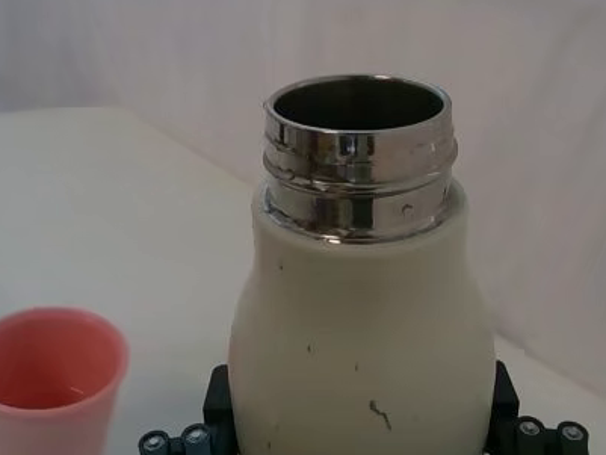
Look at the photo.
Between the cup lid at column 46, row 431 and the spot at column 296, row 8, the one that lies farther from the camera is the spot at column 296, row 8.
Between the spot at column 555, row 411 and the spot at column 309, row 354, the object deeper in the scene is the spot at column 555, row 411.
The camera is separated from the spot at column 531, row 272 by 47.7 centimeters.
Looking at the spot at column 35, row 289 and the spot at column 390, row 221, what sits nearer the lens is the spot at column 390, row 221.
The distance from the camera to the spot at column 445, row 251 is 12.4 centimeters.
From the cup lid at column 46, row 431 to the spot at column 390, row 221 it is 20.0 centimeters.
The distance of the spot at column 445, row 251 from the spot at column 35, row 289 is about 38.2 centimeters.
